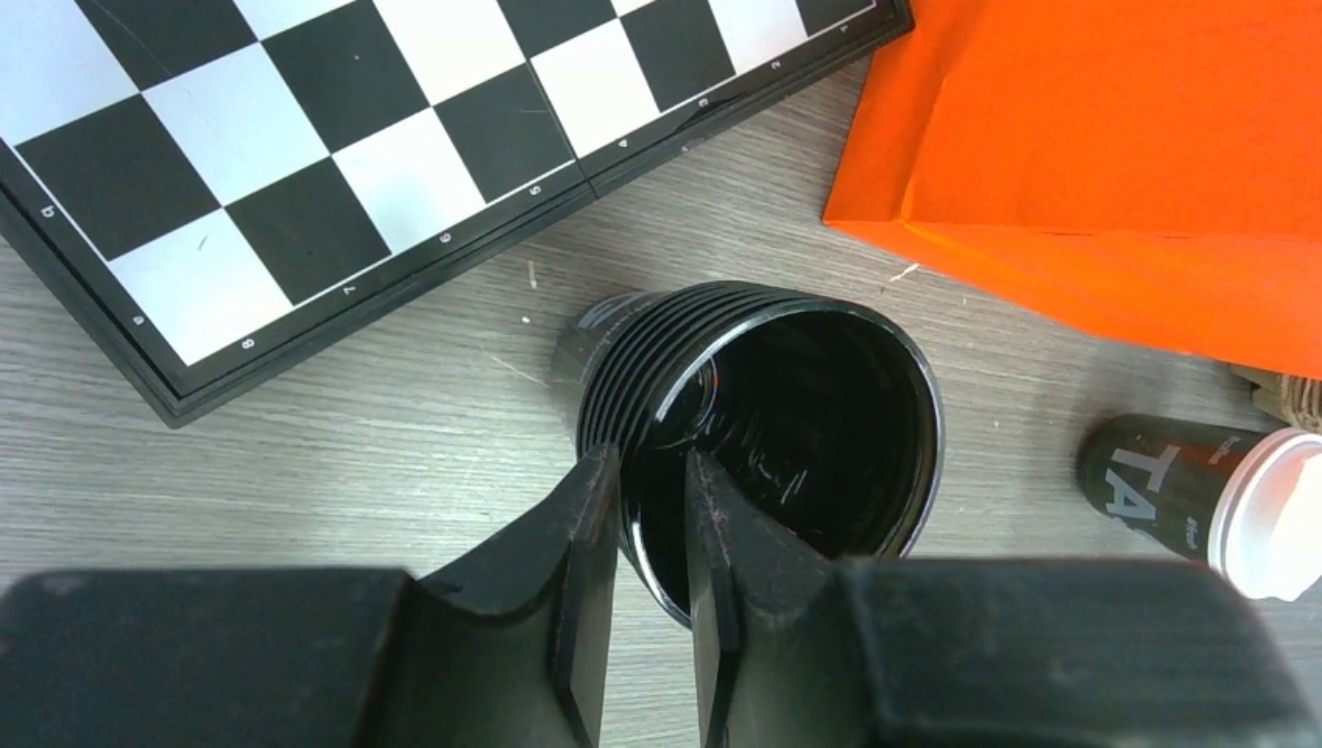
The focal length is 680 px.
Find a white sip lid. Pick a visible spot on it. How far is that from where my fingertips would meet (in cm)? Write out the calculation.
Where the fingertips would meet: at (649, 458), depth: about 14.9 cm
White sip lid: at (1265, 546), depth: about 31.6 cm
Forward = object depth - fingertip depth = 31.6 - 14.9 = 16.7 cm
Right of the fingertips: about 28.9 cm
Down from the fingertips: about 6.2 cm
Total distance = sqrt(forward^2 + right^2 + down^2) = sqrt(16.7^2 + 28.9^2 + 6.2^2) = 33.9 cm
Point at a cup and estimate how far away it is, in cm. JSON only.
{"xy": [1213, 486], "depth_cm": 33.2}
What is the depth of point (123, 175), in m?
0.19
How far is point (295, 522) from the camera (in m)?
0.25
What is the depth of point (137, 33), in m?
0.19
